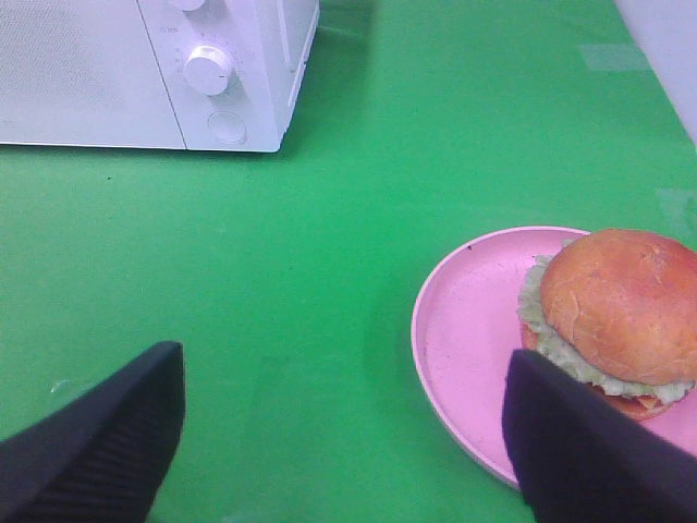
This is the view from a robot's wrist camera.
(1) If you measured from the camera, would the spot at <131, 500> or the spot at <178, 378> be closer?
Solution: The spot at <131, 500> is the nearer one.
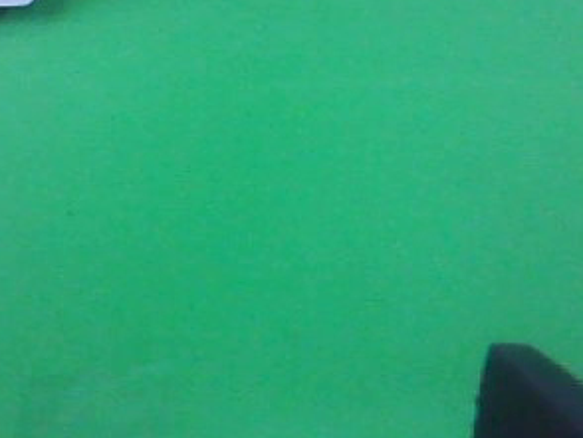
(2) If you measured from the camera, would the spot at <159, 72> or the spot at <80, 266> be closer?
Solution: The spot at <80, 266> is the nearer one.
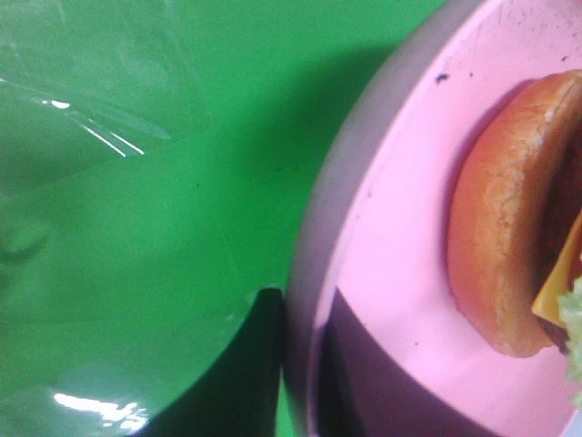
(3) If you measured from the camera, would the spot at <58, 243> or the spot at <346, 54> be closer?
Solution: The spot at <58, 243> is the nearer one.
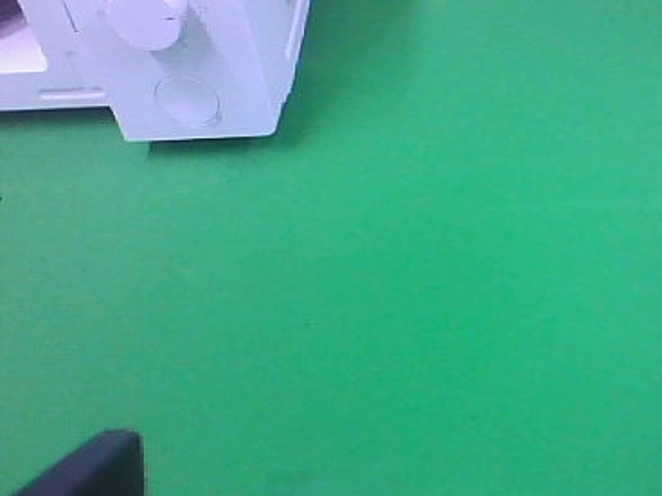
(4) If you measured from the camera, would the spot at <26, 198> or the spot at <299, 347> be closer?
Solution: The spot at <299, 347> is the nearer one.
